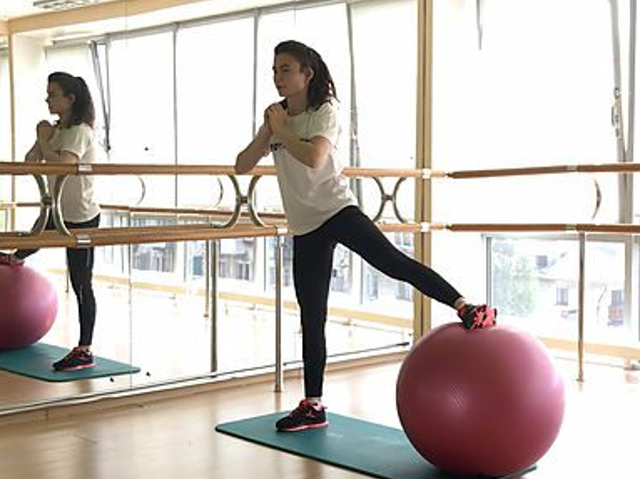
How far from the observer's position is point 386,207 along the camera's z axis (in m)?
5.49

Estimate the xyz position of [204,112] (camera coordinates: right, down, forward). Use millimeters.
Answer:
(-503, -555, 4601)

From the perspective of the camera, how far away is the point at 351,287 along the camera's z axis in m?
5.26

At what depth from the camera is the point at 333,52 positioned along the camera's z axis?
16.8 feet

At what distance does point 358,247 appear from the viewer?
3.46 meters

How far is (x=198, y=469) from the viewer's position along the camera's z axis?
322 cm

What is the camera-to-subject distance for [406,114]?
5.57 m

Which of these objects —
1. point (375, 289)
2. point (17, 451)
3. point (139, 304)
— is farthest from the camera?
point (375, 289)

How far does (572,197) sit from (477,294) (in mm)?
840

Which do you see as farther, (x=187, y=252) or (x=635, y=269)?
(x=635, y=269)

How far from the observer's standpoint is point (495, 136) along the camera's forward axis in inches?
235

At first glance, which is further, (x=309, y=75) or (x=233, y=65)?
(x=233, y=65)

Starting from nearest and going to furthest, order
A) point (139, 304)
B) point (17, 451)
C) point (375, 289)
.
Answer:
point (17, 451) < point (139, 304) < point (375, 289)

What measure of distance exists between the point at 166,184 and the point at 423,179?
1.63m

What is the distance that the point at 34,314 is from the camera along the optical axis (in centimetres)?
411

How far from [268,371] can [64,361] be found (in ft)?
3.08

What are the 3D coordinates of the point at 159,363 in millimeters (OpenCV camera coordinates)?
(-679, 525, 4451)

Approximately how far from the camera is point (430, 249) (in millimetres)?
5622

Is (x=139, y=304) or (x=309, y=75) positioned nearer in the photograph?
(x=309, y=75)

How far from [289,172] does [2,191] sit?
113cm

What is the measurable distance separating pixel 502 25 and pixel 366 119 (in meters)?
1.08

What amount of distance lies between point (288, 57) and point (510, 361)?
126 centimetres

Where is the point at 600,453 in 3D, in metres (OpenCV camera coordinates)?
(0.93, 0.71, 3.40)
